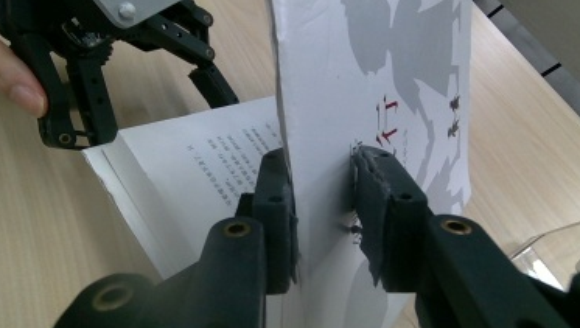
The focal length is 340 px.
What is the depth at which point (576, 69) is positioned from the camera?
1.20 metres

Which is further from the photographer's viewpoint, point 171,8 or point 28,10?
point 171,8

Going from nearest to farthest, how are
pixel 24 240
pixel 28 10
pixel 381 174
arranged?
pixel 381 174 → pixel 28 10 → pixel 24 240

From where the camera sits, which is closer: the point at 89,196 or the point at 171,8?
the point at 171,8

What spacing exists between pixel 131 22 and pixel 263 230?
107 millimetres

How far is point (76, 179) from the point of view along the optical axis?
8.84 inches

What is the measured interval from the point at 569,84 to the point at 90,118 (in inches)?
70.10

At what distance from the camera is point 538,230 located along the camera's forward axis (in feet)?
0.99

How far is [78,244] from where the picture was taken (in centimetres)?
20.7

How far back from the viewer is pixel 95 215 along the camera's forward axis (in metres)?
0.22

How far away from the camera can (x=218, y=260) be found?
0.06 meters

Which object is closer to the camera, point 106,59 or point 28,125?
point 106,59

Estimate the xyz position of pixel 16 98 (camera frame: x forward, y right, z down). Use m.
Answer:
(0.154, -0.124, -0.030)

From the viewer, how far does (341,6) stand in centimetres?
9.5

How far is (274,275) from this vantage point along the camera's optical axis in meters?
0.08

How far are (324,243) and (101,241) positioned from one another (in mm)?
171

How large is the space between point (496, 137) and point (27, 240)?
406 mm

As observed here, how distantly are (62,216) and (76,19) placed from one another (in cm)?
12.3

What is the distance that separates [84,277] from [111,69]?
0.16m

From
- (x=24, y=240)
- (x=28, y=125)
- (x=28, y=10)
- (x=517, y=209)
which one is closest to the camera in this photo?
(x=28, y=10)

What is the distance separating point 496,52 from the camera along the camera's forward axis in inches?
16.76

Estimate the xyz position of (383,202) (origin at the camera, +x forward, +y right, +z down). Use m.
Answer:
(0.079, 0.022, 0.009)

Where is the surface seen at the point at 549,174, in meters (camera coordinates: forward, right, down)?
(0.342, 0.268, 0.011)
